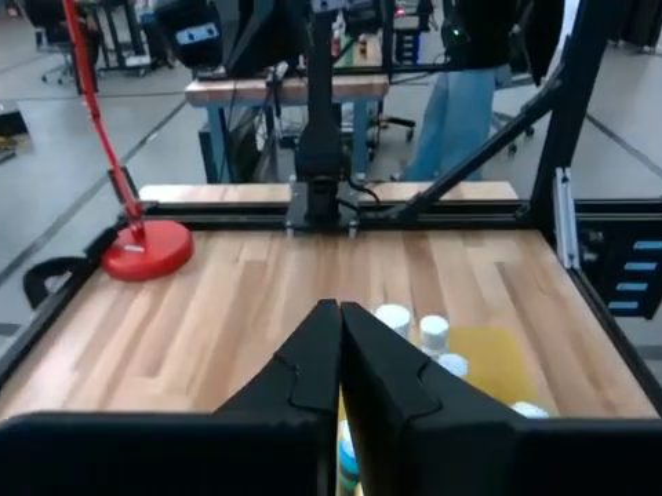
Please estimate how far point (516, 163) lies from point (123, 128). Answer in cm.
I'd say 306 cm.
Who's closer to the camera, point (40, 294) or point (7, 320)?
Point (40, 294), by the look of it.
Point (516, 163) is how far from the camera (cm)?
That's 302 cm.
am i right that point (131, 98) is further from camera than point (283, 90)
yes
